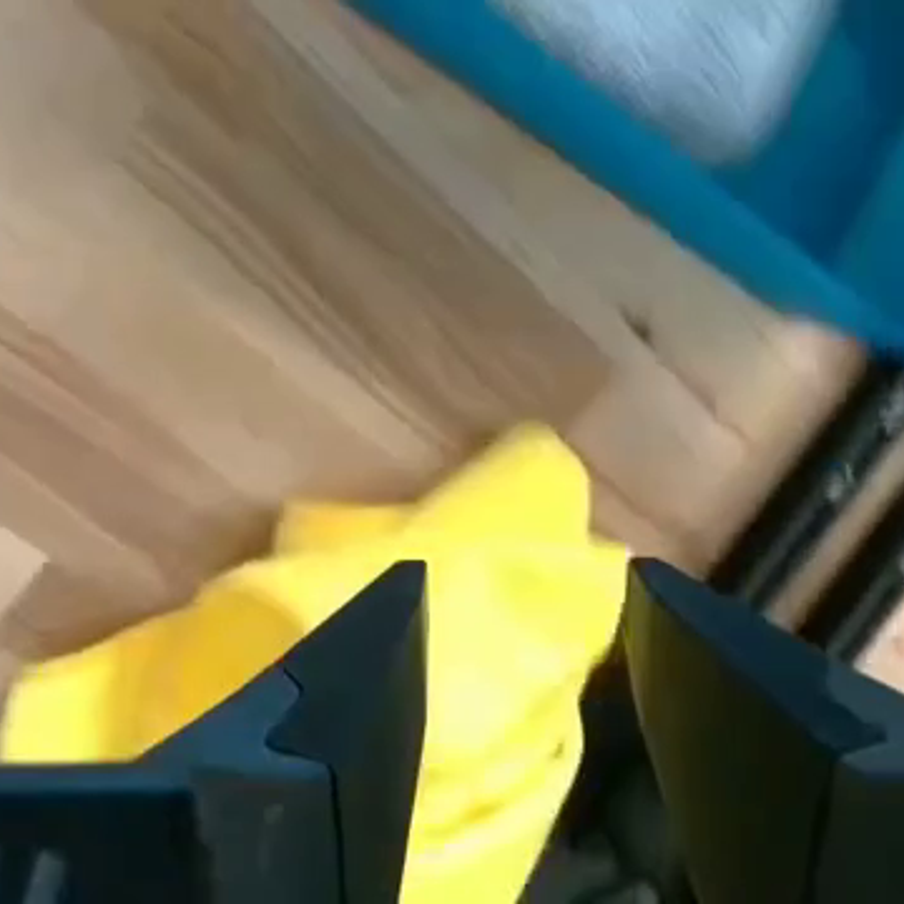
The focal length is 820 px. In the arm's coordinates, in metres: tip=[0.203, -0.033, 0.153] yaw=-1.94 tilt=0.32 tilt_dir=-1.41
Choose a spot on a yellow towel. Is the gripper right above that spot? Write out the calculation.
Yellow towel: pixel (483, 603)
Going straight down, the gripper lands at: (345, 414)
Gap right in the image ≈ 0.028 m
Gap up in the image ≈ -0.046 m
Image right, in the arm's axes = (cos(yaw), sin(yaw)) = (cos(-1.94), sin(-1.94)) = (-0.361, -0.933)
Image up, in the arm's axes = (-sin(yaw), cos(yaw)) = (0.933, -0.361)
Move = gap right × image right + gap up × image up = 0.028 × (-0.361, -0.933) + (-0.046) × (0.933, -0.361) = (-0.053, -0.010) m
New position = tip + move = (0.203, -0.033) + (-0.053, -0.010) = (0.150, -0.043) m
Distance to move = √((-0.053)² + (-0.010)²) = 0.054 m
Lined up (within 0.02 m)? 0.054 ≥ 0.02, so no
